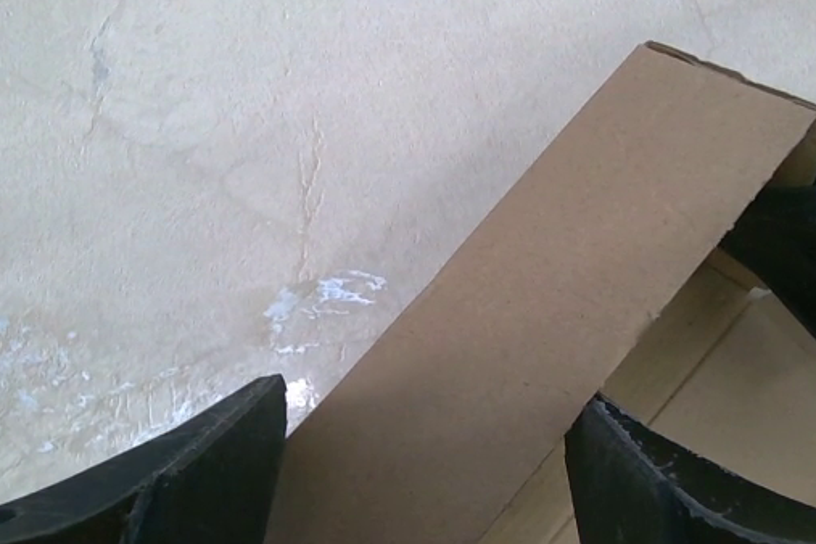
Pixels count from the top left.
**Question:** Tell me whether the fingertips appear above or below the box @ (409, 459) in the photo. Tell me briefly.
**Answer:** In the photo, the fingertips are above the box @ (409, 459).

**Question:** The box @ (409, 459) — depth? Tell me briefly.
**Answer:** Depth: 0.134m.

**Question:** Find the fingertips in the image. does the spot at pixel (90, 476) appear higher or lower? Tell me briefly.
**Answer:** In the image, the spot at pixel (90, 476) appears lower than the fingertips.

